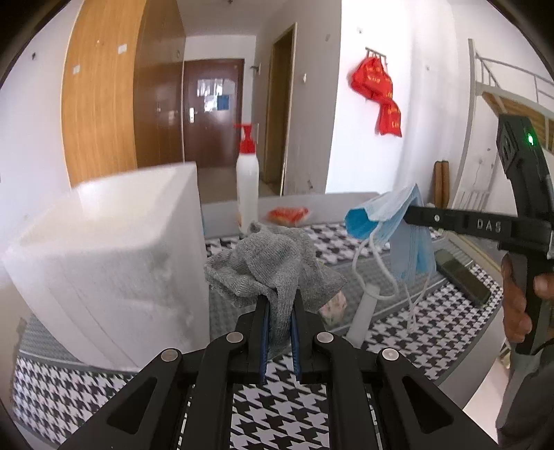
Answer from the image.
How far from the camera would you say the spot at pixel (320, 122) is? 136.4 cm
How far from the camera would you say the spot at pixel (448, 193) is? 178.3 cm
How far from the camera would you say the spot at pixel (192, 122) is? 303.5 cm
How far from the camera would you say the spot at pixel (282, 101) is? 230.5 cm
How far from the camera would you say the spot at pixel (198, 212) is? 22.4 cm
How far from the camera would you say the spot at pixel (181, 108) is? 280.3 cm
